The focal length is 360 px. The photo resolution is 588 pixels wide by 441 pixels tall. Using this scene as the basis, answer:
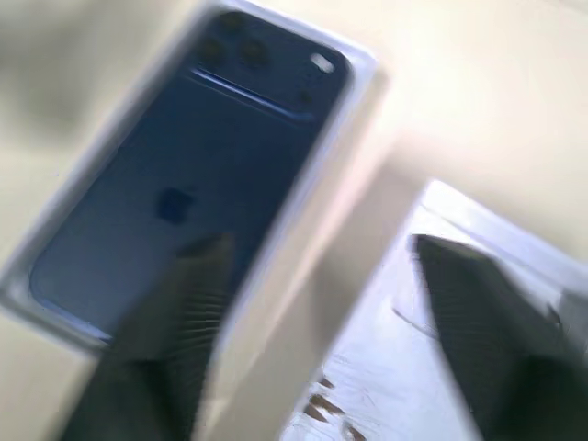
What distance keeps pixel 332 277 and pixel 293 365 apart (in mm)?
38

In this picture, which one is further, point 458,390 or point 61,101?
point 61,101

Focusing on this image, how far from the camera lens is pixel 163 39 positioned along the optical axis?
0.588 ft

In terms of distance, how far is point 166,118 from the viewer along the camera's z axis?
0.156 m

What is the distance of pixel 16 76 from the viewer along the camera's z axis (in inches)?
6.97

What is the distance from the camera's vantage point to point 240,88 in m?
0.163

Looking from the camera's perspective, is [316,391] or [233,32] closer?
[316,391]

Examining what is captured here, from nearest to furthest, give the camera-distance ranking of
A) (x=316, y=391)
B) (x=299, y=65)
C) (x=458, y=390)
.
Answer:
1. (x=458, y=390)
2. (x=316, y=391)
3. (x=299, y=65)

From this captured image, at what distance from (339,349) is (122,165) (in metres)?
0.114

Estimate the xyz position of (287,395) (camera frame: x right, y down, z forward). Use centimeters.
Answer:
(-0.1, 6.6, 13.6)

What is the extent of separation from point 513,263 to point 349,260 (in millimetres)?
67

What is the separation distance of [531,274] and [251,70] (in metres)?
0.148

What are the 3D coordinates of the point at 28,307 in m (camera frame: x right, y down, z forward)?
(-0.102, 0.034, 0.140)

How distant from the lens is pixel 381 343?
140 millimetres

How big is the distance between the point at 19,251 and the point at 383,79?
0.584 feet

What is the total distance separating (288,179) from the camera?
0.161 m

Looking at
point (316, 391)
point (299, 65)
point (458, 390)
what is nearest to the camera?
point (458, 390)

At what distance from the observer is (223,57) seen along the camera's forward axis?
166mm

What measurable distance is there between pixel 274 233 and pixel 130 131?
0.249ft

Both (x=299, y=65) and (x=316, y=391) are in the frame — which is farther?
(x=299, y=65)

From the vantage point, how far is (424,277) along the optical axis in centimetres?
9.9

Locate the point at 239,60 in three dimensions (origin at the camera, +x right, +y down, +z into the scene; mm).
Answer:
(-23, -74, 166)

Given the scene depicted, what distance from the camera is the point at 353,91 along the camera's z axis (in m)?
0.175
